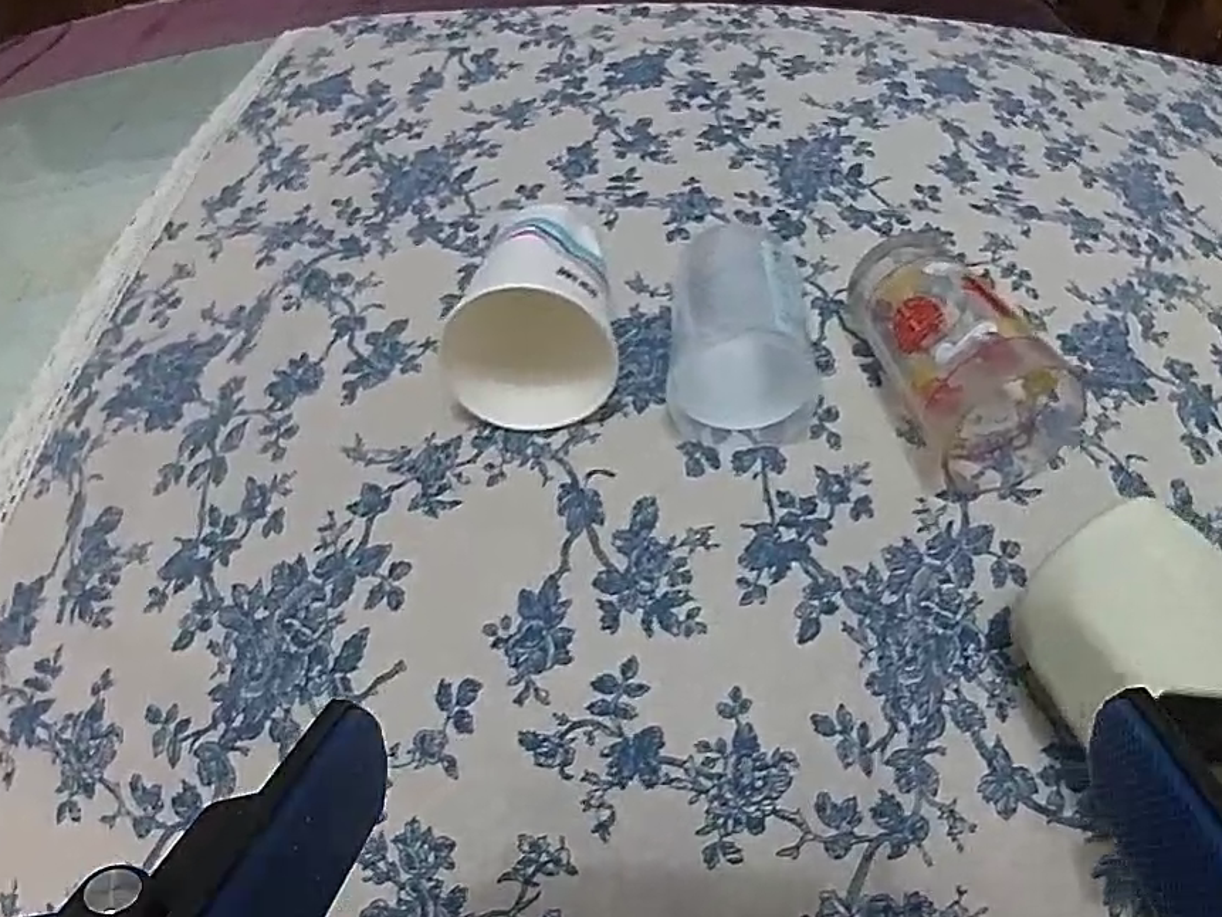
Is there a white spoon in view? Nope.
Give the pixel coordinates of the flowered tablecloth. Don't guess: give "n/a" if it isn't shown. (599, 629)
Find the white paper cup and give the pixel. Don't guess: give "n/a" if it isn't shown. (535, 338)
